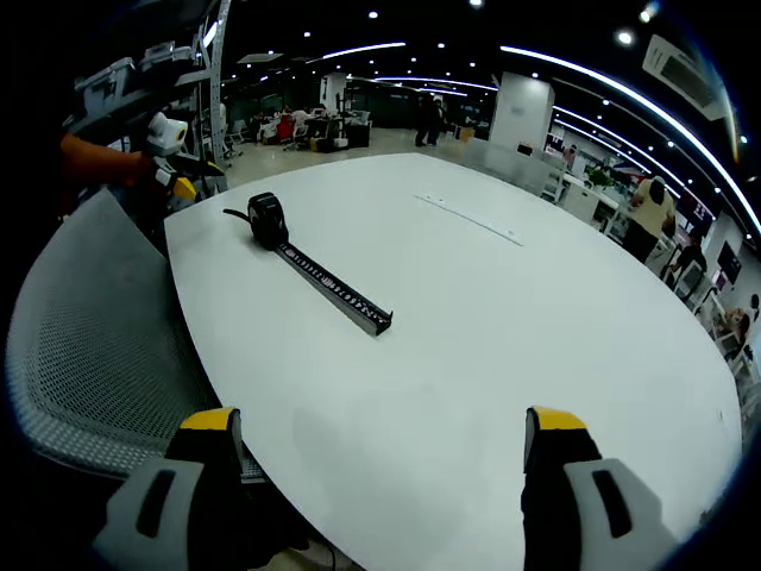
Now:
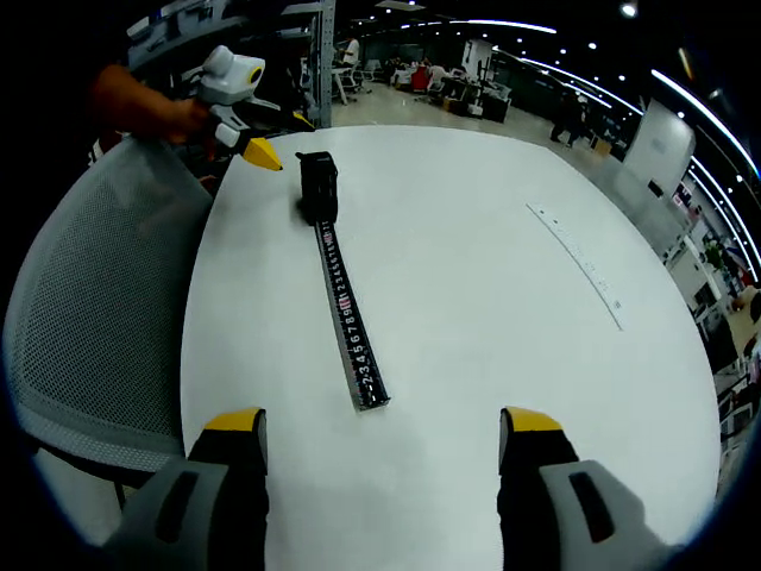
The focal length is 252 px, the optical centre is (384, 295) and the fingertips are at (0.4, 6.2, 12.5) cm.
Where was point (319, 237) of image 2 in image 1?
[283, 255]
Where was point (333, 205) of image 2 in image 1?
[284, 231]
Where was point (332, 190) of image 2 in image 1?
[281, 221]
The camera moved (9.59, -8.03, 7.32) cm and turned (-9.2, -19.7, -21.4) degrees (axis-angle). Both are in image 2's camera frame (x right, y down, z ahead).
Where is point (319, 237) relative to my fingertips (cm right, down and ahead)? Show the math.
In image 1: (283, 255)
Lens distortion: small
Corrected for the turn = (283, 255) rotated by (9.2, 19.7, 21.4) degrees = (399, 198)
Parallax in x = 399 - 319 = 80 px
Pixels from centre = 399 - 384 = 15 px
Depth = (focal length · move right - pixels from centre · move ahead) / parallax = (252 · 9.59 - 15 · 7.32) / 80 = (2416.68 - 109.8) / 80 = 2306.88 / 80 = 28.8 cm
Right of the camera ≈ -7.8 cm
Down from the camera ≈ -6.9 cm
From the fingertips = (right, down, depth) - fingertips = (-7.8, -6.9, 28.8) - (0.4, 6.2, 12.5) = (-8.2, -13.1, 16.3) cm
Between the fingers? no
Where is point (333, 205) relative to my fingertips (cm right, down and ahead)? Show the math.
In image 1: (284, 231)
Lens distortion: small
Corrected for the turn = (284, 231) rotated by (9.2, 19.7, 21.4) degrees = (408, 174)
Parallax in x = 408 - 333 = 75 px
Pixels from centre = 408 - 384 = 24 px
Depth = (focal length · move right - pixels from centre · move ahead) / parallax = (252 · 9.59 - 24 · 7.32) / 75 = (2416.68 - 175.68) / 75 = 2241 / 75 = 29.9 cm
Right of the camera ≈ -6.5 cm
Down from the camera ≈ -11.4 cm
From the fingertips = (right, down, depth) - fingertips = (-6.5, -11.4, 29.9) - (0.4, 6.2, 12.5) = (-6.9, -17.6, 17.4) cm
Between the fingers? no
